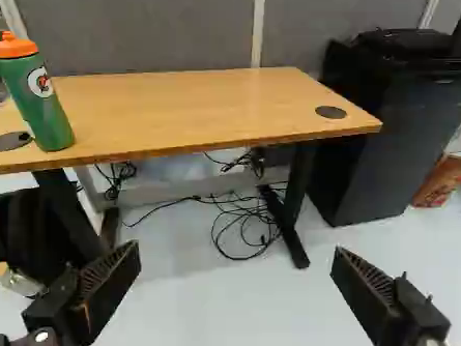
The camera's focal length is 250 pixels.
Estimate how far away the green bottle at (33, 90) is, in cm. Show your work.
True span ≈ 7.0 cm
Opposite edges: (14, 101), (51, 82)
Span in the image = √((51 - 14)² + (101 - 82)²) = 42 px
Distance from the camera = focal length × true span / span in the image = 250 × 7.0 / 42 = 41.7 cm
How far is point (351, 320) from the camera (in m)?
0.91
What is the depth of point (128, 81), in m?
0.88
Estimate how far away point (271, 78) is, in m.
0.97
